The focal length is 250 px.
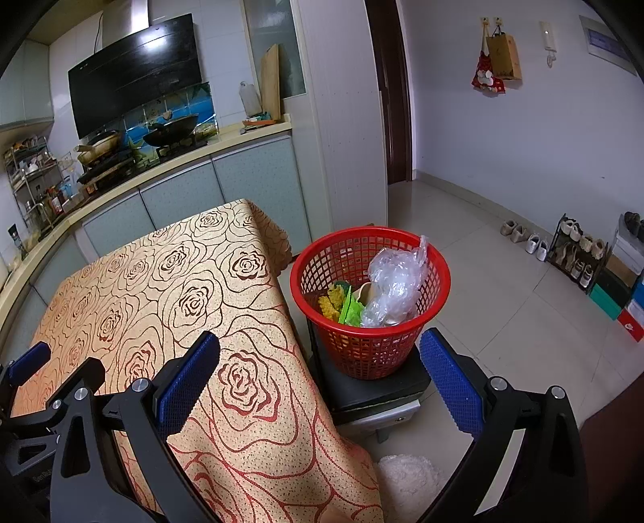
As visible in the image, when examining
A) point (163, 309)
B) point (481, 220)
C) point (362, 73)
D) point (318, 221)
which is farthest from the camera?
point (481, 220)

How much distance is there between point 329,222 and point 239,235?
2.304ft

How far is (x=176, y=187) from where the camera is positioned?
0.920 metres

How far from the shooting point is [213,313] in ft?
0.914

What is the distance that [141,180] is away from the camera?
823 mm

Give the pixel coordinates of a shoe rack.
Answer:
[575,254]

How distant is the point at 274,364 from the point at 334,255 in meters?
0.217

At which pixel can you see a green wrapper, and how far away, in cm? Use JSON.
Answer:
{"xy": [352, 311], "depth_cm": 32.1}

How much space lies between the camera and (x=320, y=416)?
0.562 feet

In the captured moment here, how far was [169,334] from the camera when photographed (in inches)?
10.13

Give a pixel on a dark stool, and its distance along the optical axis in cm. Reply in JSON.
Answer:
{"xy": [374, 394], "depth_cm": 35.2}

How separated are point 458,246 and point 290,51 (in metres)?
1.380

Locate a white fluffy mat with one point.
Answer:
(411, 478)

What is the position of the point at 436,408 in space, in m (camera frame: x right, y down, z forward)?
(0.406, 0.503, 0.692)

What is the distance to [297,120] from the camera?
2.997ft

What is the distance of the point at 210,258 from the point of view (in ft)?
1.227

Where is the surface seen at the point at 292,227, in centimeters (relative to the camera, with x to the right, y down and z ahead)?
(-14.4, -19.6, 131.1)

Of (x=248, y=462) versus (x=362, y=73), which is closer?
(x=248, y=462)

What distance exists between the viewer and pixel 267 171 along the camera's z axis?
1.078 meters

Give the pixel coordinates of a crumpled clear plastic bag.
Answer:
(397, 282)

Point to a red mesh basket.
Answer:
(370, 341)

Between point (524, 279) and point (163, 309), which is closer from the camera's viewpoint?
point (163, 309)

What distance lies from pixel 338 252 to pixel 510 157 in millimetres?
1733
